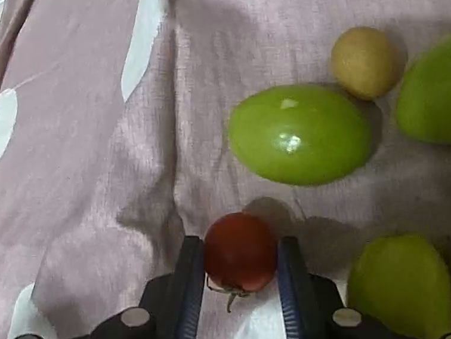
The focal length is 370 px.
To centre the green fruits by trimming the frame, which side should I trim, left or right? left
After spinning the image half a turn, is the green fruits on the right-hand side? no
